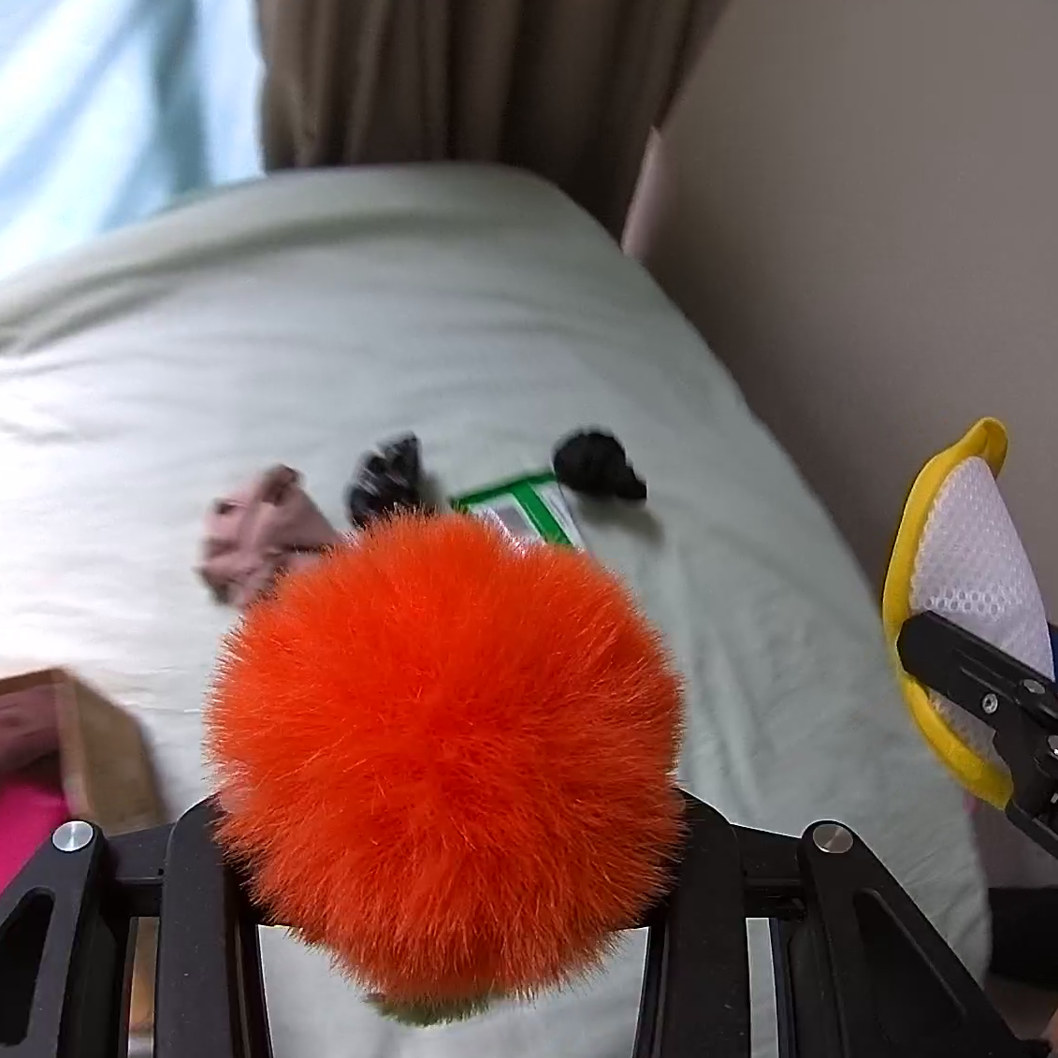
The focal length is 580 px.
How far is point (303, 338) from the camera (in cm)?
44.2
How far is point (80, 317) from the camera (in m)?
0.429
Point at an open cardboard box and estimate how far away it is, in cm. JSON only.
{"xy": [107, 760], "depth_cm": 21.9}
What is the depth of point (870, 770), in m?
0.300
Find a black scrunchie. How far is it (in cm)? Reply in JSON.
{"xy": [593, 467], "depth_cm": 36.7}
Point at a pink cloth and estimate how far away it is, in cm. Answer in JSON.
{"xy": [257, 534], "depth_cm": 32.4}
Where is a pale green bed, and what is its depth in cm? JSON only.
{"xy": [78, 442], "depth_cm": 37.7}
